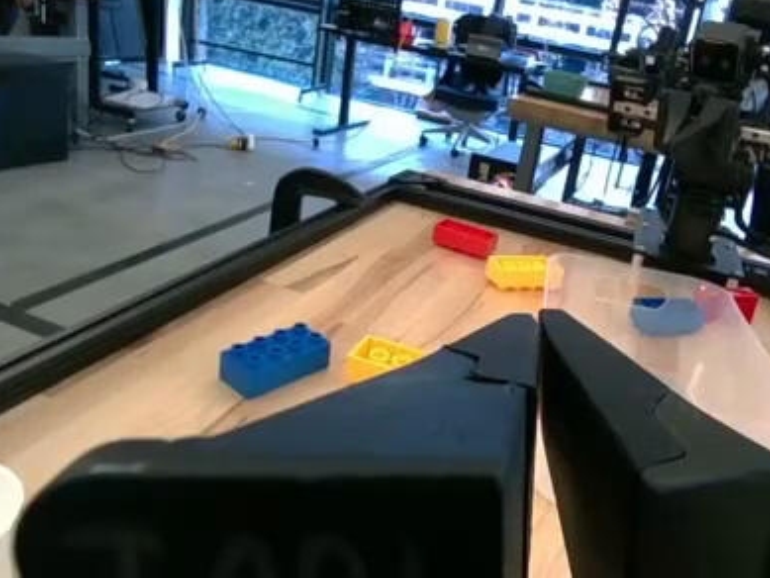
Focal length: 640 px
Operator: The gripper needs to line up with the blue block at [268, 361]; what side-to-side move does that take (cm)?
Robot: left: 14.3
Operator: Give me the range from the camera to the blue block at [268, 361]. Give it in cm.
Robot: 40.6
